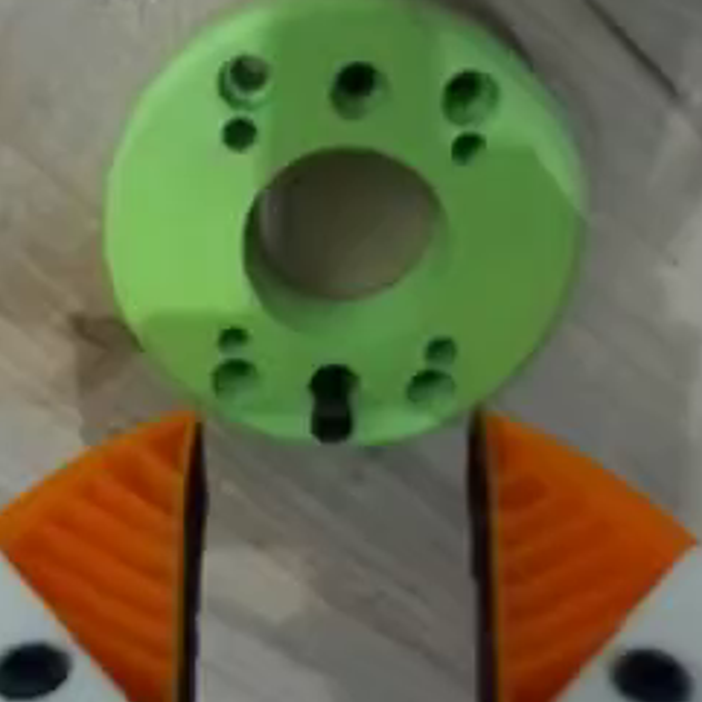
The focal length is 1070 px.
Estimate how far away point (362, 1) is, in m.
0.176
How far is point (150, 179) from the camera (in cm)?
18.8
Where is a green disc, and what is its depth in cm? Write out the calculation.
Location: (342, 74)
Opposite edges: (126, 129), (562, 303)
Size in the image = sqrt((562 - 126)^2 + (303 - 129)^2) = 469 px
Actual size: about 8.6 cm
Distance from the camera = focal length * actual size / size in the image = 1070 * 8.6 / 469 = 19.6 cm
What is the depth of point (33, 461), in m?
0.241
